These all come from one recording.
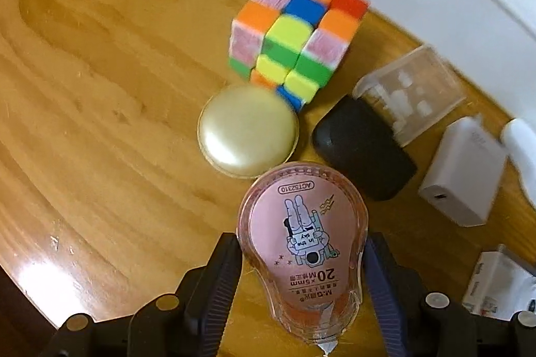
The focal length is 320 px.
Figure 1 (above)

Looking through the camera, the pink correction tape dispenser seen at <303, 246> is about 0.107 m away.
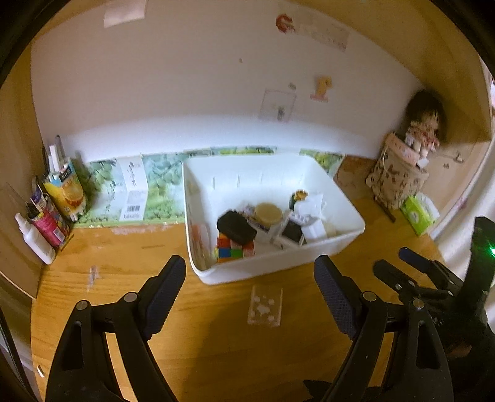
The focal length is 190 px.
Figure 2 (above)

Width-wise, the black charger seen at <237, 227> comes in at 0.041 m.
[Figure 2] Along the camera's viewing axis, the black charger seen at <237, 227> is 0.283 m out.
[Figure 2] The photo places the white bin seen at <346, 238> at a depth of 0.305 m.
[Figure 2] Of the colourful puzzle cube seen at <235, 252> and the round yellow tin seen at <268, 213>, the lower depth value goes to the colourful puzzle cube.
